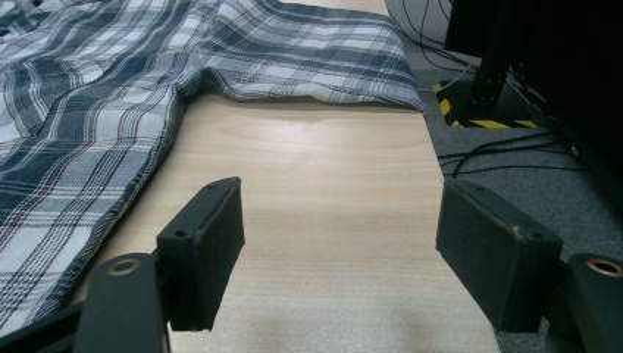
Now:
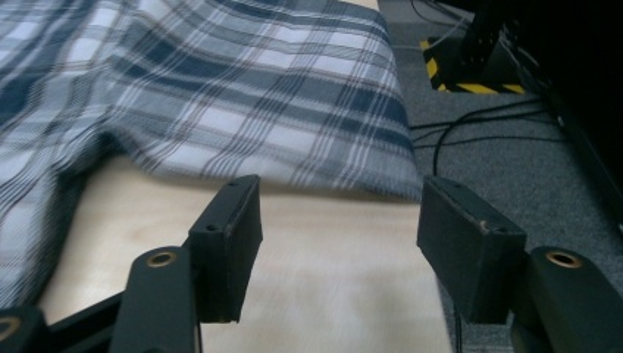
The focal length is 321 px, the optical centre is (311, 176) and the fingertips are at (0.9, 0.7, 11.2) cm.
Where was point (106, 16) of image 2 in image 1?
[192, 23]
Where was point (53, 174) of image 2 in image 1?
[174, 89]
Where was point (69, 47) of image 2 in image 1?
[170, 38]
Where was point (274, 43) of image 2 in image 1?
[313, 35]
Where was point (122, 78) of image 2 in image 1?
[208, 52]
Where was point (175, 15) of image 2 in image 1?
[242, 18]
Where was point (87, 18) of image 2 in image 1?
[179, 24]
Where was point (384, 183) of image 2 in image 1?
[394, 97]
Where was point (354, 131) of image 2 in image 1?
[373, 76]
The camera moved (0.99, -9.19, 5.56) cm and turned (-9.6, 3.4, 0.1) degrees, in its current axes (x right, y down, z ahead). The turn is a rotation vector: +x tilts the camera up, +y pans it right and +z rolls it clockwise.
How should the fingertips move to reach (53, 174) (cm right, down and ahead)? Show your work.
Match in image 1: (174, 89)
Lens distortion: small
Corrected for the turn = (174, 89) rotated by (9.6, -3.4, -0.1) degrees = (141, 25)
Shift in y = 25 - 174 = -149 px
Pixels from centre = 25 - 176 = -151 px
Depth = (focal length × move down - pixels from centre × move ahead) / shift = (321 × (-9.19) - (-151) × 5.56) / (-149) = (-2949.99 - (-839.56)) / (-149) = -2110.43 / (-149) = 14.2 cm
Right of the camera = (x - centre x) × depth / focal length = (53 - 311) × 14.2 / 321 = -11.4 cm
Down from the camera = (y - centre y) × depth / focal length = (174 - 176) × 14.2 / 321 = -0.1 cm
From the fingertips = (right, down, depth) - fingertips = (-11.4, -0.1, 14.2) - (0.9, 0.7, 11.2) = (-12.3, -0.8, 3.0) cm
Between the fingers? no
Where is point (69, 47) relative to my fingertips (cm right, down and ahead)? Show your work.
Match in image 1: (170, 38)
Lens distortion: small
Corrected for the turn = (170, 38) rotated by (9.6, -3.4, -0.1) degrees = (131, -37)
Shift in y = -37 - 47 = -84 px
Pixels from centre = -37 - 176 = -213 px
Depth = (focal length × move down - pixels from centre × move ahead) / shift = (321 × (-9.19) - (-213) × 5.56) / (-84) = (-2949.99 - (-1184.28)) / (-84) = -1765.71 / (-84) = 21.0 cm
Right of the camera ≈ -16.0 cm
Down from the camera ≈ -8.6 cm
From the fingertips = (right, down, depth) - fingertips = (-16.0, -8.6, 21.0) - (0.9, 0.7, 11.2) = (-16.9, -9.3, 9.8) cm
Between the fingers? no
